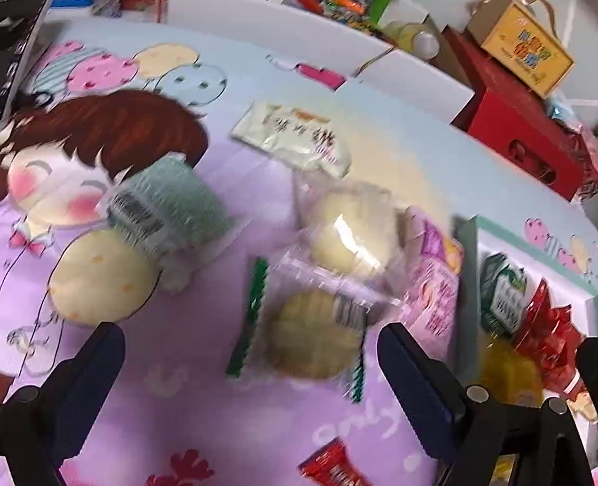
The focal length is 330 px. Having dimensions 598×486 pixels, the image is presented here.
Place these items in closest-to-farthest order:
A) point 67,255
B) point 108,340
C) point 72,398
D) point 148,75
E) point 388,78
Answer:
point 72,398
point 108,340
point 67,255
point 148,75
point 388,78

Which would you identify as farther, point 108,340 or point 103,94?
point 103,94

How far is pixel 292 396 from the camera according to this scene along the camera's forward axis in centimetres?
17.1

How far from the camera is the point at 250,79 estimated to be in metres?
0.275

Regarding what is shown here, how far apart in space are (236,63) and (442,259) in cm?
25.1

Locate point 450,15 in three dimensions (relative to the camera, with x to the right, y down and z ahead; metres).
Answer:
(0.338, -0.461, 0.511)

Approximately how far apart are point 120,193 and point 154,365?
3.81 inches

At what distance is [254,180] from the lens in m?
0.226

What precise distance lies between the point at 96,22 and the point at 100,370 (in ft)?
1.258

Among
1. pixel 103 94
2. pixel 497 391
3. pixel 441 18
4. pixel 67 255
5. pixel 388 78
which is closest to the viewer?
pixel 67 255

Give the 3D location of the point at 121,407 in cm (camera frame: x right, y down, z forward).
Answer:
(-8.8, 8.7, 13.6)

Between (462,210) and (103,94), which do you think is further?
(462,210)

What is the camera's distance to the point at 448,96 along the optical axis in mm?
375

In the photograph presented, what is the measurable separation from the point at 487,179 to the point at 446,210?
0.118 metres

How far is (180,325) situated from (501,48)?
27.09 inches

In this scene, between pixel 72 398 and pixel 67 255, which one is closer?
pixel 72 398

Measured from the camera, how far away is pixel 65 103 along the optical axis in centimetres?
20.0

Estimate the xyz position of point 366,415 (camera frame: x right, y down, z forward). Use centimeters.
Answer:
(4.5, 10.5, 17.9)

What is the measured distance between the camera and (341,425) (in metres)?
0.172

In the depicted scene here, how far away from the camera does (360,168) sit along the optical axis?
26.7 cm

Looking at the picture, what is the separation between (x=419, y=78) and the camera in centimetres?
36.1

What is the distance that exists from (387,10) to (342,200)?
1.870 feet

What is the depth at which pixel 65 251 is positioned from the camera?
6.15 inches
